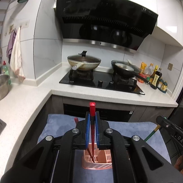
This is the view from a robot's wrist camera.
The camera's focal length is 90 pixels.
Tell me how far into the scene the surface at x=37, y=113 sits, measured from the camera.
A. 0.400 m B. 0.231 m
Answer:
A.
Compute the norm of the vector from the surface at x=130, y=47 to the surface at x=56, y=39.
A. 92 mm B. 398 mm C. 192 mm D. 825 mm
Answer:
D.
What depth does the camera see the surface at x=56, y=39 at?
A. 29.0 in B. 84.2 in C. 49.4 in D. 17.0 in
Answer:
A.
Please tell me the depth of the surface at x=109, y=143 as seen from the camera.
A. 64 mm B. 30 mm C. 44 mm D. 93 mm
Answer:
A.
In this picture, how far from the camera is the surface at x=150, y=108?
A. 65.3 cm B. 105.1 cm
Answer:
A.
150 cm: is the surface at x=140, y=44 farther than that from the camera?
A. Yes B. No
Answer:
B.
